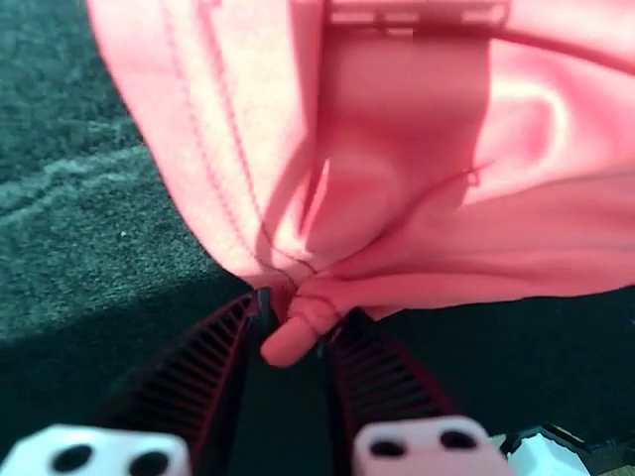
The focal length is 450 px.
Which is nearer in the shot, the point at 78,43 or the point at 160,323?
the point at 78,43

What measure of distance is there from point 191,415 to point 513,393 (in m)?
0.17

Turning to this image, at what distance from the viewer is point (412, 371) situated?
0.317 ft

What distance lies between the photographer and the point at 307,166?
0.12 meters

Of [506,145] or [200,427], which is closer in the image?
[200,427]

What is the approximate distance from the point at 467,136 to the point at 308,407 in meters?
0.12

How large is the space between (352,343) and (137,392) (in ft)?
0.16

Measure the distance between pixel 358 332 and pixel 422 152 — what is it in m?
0.05

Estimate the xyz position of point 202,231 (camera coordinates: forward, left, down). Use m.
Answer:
(0.125, 0.029, 0.000)

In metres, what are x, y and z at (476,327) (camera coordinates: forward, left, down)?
(0.177, -0.066, 0.038)

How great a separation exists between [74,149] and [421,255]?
0.324 ft

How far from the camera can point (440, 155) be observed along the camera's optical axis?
129 millimetres

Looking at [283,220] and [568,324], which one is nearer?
[283,220]

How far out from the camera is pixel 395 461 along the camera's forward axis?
2.77 inches

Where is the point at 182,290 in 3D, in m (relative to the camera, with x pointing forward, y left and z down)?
(0.142, 0.039, 0.019)

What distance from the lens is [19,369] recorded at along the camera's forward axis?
150 millimetres

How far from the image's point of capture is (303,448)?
20.5cm

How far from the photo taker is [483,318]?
17.4 cm

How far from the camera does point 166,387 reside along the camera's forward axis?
0.294 ft

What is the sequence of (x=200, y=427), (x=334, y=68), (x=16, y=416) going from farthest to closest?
1. (x=16, y=416)
2. (x=334, y=68)
3. (x=200, y=427)

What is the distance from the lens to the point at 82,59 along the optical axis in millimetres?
102

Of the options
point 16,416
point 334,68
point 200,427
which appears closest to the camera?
point 200,427

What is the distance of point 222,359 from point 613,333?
0.18 m
